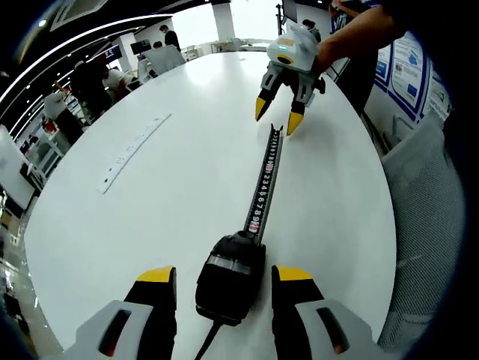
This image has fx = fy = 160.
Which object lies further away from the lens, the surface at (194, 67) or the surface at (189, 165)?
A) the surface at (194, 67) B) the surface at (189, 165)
A)
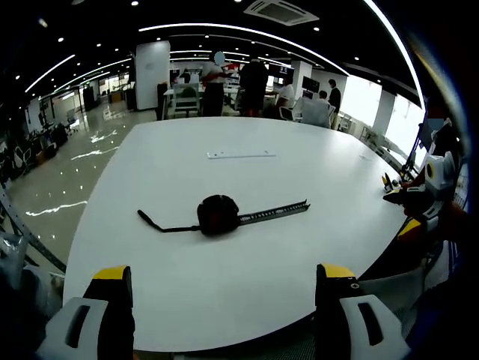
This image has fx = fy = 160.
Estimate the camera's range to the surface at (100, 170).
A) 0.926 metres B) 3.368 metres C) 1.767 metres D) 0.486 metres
C)
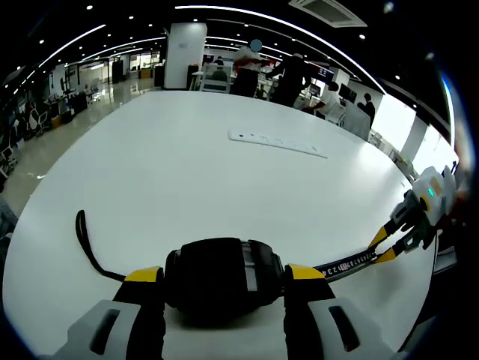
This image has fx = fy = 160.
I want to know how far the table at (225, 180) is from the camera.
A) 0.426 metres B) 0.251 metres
B)
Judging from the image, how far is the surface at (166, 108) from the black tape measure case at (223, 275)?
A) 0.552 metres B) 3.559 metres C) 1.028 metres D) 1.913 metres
A)
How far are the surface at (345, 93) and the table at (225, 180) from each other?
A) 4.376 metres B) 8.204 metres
A)
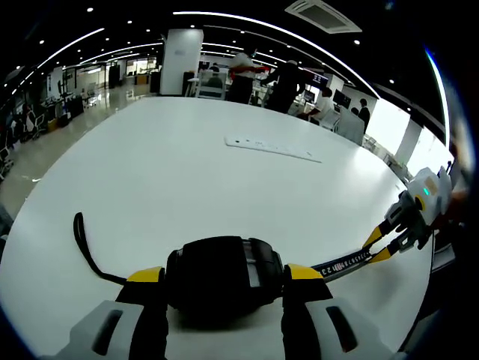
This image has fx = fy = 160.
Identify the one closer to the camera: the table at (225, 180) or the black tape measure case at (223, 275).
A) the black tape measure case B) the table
A)
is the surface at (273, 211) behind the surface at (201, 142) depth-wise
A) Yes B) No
B)
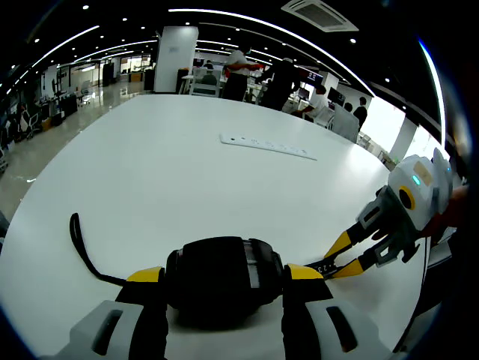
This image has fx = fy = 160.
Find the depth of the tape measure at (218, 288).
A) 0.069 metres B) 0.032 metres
A)
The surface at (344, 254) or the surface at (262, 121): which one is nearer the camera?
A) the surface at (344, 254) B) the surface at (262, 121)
A)
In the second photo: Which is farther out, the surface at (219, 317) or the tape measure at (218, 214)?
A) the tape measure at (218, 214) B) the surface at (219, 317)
A)
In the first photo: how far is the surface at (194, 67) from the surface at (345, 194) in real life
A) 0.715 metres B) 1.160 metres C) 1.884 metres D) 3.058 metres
B)
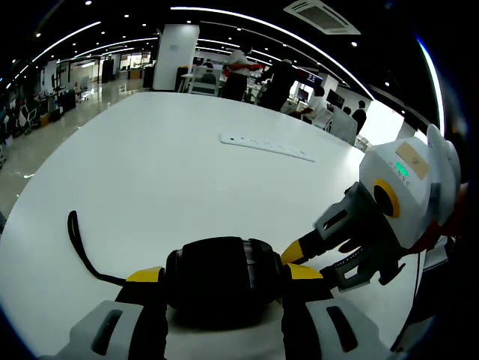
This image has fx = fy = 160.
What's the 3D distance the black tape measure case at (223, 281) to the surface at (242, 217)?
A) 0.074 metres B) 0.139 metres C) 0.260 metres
B)
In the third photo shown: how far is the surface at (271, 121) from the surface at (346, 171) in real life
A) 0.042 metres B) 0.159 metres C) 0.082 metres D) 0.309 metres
D)
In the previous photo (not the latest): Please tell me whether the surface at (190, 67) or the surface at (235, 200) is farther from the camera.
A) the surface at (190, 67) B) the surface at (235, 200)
A)
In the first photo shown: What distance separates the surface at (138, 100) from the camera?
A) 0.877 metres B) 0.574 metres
B)
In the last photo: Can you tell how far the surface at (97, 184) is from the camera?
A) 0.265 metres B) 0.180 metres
B)
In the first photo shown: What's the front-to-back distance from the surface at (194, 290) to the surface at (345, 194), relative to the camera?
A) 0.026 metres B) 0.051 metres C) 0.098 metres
B)
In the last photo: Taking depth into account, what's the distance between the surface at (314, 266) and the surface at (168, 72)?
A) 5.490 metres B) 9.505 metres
A)
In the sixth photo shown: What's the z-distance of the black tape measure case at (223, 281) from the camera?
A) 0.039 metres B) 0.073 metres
B)
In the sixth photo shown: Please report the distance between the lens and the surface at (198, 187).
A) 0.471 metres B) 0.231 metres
B)
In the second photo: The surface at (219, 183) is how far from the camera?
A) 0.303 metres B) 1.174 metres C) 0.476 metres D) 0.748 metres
C)
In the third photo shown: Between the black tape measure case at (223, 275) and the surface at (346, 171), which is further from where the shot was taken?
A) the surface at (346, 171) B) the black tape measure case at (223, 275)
A)
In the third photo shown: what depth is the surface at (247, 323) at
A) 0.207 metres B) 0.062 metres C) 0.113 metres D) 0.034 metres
C)
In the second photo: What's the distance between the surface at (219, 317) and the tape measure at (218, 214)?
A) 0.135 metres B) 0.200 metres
B)
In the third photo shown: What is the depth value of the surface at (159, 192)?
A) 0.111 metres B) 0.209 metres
B)
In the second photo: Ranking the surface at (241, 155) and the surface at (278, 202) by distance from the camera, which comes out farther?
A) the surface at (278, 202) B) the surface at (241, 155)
B)
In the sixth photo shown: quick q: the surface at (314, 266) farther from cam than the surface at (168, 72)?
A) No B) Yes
A)
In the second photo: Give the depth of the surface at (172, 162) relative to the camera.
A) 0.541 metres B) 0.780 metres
A)
